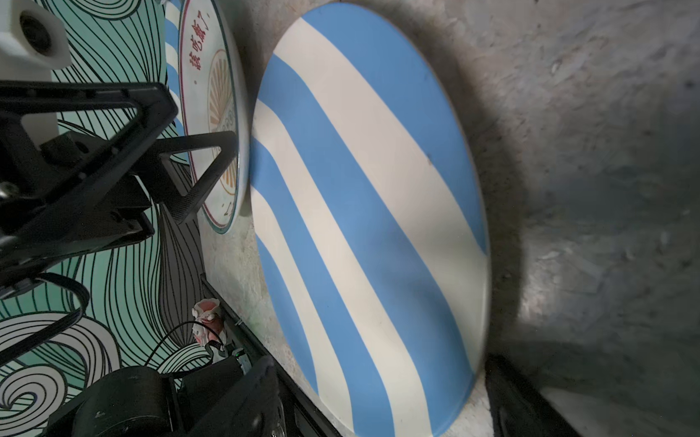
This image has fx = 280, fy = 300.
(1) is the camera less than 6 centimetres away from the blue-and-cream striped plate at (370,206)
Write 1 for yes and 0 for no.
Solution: 0
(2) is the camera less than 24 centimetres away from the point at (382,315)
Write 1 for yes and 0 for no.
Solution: 1
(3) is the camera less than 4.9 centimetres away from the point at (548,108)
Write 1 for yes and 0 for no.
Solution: 0
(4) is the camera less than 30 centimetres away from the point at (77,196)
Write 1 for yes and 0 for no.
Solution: 1
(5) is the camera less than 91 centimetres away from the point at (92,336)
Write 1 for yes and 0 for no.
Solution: 1
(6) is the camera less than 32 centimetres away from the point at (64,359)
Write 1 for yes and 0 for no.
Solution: 0
